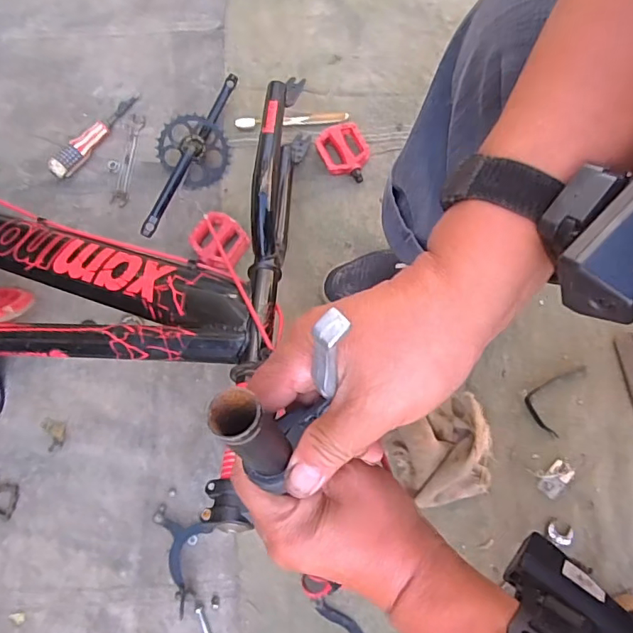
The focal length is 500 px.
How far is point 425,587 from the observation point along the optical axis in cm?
25.8

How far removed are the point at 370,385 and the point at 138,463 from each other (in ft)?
1.849

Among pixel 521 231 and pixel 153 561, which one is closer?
pixel 521 231

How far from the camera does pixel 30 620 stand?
2.053ft

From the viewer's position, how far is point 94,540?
653mm

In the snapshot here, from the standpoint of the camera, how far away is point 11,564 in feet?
2.105

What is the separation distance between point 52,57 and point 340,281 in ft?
2.062

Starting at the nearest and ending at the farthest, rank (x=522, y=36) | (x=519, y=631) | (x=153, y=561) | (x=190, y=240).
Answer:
(x=519, y=631) → (x=522, y=36) → (x=153, y=561) → (x=190, y=240)

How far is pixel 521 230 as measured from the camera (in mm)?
208

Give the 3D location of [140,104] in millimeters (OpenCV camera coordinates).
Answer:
(-287, -345, 806)

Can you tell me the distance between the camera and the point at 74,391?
70.1 centimetres

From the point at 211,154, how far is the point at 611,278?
2.301ft

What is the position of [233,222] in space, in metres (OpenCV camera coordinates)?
(-0.124, -0.141, 0.740)

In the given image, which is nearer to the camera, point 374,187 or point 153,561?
point 153,561

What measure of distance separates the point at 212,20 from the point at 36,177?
1.307 feet

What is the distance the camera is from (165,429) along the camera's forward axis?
68.7 cm

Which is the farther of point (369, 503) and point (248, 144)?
point (248, 144)

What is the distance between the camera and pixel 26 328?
545mm

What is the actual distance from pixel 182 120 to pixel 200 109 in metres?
0.088

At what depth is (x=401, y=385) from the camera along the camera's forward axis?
0.687ft

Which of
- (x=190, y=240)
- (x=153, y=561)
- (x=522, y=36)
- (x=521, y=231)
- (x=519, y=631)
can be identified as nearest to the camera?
(x=521, y=231)

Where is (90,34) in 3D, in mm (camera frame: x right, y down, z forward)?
(-384, -480, 840)

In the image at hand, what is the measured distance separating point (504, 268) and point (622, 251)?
0.142 ft
